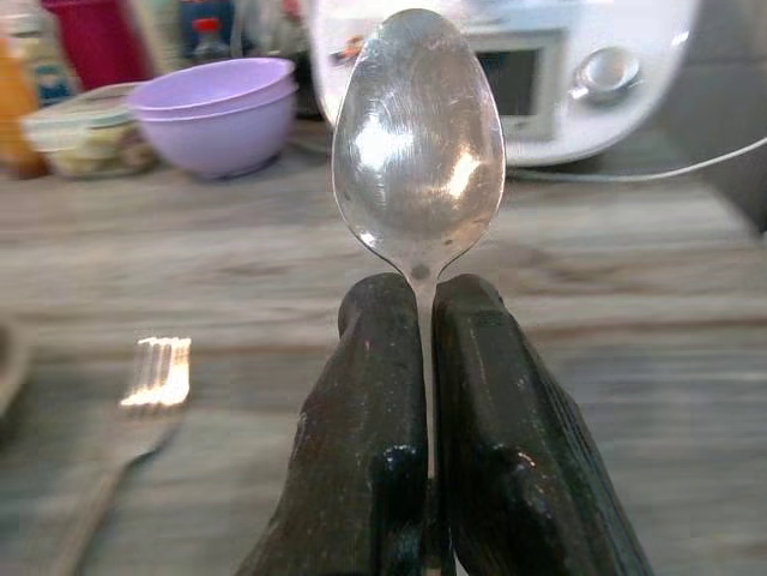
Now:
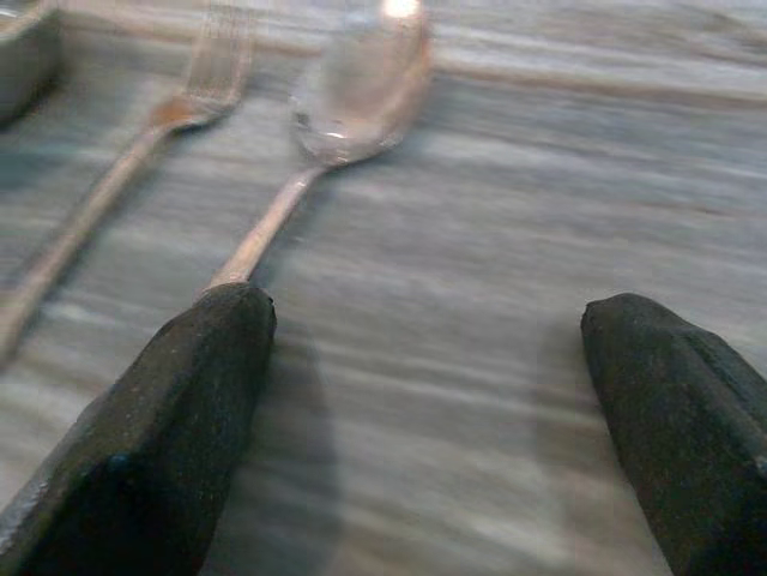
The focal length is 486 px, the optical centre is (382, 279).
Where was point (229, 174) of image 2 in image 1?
[179, 498]
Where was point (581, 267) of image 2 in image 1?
hidden
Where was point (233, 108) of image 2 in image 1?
[175, 426]
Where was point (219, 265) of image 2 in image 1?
out of view
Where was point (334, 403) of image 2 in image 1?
out of view
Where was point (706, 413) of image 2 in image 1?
on the gripper
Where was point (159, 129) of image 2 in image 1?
[112, 465]
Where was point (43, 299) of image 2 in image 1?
out of view
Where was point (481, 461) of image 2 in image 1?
out of view
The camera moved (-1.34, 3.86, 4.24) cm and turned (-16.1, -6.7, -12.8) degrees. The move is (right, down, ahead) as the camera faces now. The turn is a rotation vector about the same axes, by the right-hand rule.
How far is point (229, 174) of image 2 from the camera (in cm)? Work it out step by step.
In image 1: (179, 498)
Lens distortion: small
With the camera's turn undone = (179, 498) rotated by (16.1, 6.7, 12.8) degrees = (230, 306)
Shift in y = 306 - 174 = 132 px
Pixels from centre = 306 - 279 = 27 px
Depth = (focal length · move down - pixels from centre · move ahead) / shift = (486 · 3.86 - 27 · 4.24) / 132 = (1875.96 - 114.48) / 132 = 1761.48 / 132 = 13.3 cm
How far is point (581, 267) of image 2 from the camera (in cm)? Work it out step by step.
In image 1: hidden, so can't triangulate
Depth ≈ 10.9 cm
